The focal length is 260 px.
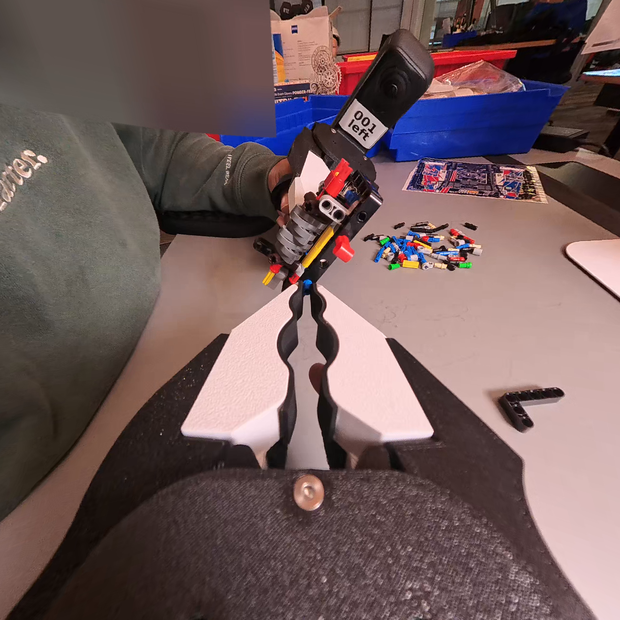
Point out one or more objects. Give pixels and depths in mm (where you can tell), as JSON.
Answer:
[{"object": "blue pin", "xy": [306, 285]}, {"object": "printed sheet", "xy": [470, 179], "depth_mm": 453}, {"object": "assembly", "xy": [322, 228], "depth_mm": 149}, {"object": "black L-shaped beam", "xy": [526, 402], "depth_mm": 171}]

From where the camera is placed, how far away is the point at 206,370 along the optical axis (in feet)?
0.26

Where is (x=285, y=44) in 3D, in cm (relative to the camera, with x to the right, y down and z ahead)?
(-8.7, -95.7, 93.8)

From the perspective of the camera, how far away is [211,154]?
13.37 inches

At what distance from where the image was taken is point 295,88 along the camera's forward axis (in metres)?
0.88

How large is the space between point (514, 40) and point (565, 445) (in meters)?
3.75

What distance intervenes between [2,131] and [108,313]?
134 mm

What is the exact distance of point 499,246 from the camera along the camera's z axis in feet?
1.01

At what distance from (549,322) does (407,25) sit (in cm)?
703.9

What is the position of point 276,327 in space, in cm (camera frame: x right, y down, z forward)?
(-1.3, 0.7, 9.9)

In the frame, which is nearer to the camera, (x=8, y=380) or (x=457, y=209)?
(x=8, y=380)

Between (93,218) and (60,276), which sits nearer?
(60,276)

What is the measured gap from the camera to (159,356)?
0.23 m

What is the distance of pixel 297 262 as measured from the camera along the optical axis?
0.552 feet

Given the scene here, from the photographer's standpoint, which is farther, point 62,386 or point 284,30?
point 284,30

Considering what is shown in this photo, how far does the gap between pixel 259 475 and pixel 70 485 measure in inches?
7.51

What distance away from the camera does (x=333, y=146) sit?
234 millimetres

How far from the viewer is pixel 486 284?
263 mm
